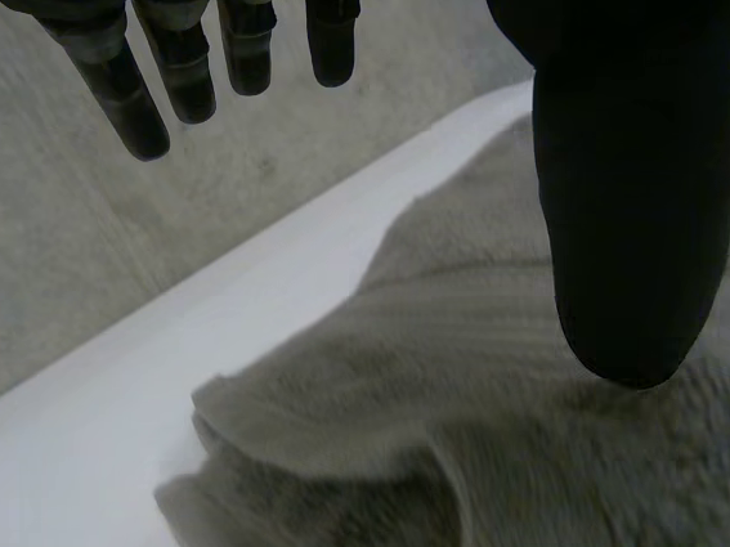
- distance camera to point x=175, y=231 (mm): 623
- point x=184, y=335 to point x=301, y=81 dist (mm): 443
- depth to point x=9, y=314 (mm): 524
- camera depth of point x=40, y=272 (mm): 539
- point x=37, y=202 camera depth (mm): 535
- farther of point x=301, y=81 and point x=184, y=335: point x=301, y=81
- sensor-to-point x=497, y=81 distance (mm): 956
